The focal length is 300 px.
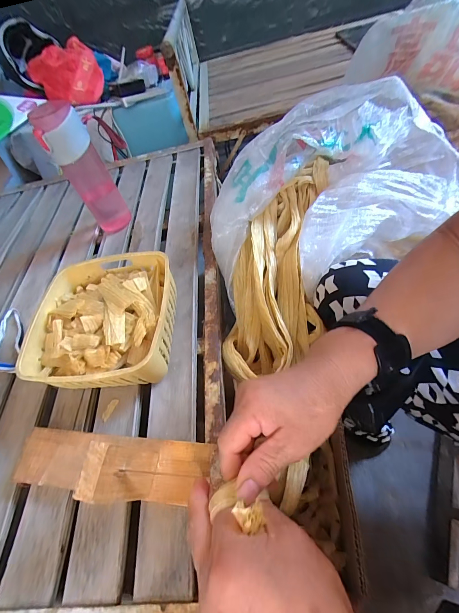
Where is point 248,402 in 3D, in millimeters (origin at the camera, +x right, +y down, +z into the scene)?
(14, 72, 225)

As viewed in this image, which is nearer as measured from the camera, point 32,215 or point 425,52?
point 425,52

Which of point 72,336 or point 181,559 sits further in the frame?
point 72,336

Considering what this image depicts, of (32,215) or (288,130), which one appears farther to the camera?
(32,215)

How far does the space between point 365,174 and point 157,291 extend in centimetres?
34.6

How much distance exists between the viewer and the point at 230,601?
0.511 feet

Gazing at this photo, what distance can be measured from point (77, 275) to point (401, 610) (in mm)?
733

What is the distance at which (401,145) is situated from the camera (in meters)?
0.49

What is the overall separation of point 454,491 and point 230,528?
1.869 feet

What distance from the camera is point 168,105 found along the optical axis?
3.408ft

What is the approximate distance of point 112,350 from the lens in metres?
0.35

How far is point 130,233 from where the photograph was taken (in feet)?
1.98

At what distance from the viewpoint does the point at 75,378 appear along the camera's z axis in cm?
33.5

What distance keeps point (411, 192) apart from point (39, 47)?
1.35m

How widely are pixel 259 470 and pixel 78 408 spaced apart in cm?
29.2

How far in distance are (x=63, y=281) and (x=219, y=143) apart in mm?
703

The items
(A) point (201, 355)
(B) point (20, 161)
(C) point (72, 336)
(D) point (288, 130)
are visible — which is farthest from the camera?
(B) point (20, 161)

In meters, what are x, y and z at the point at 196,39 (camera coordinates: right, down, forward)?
(-0.135, -1.101, 1.239)

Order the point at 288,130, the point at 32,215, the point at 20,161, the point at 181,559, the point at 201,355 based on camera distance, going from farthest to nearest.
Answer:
the point at 20,161 > the point at 32,215 > the point at 288,130 > the point at 201,355 > the point at 181,559

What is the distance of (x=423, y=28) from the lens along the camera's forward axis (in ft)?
1.71

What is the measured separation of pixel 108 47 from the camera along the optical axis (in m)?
1.27

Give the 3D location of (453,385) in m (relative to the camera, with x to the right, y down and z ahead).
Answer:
(0.240, 0.085, 0.322)

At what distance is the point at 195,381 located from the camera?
1.282 feet
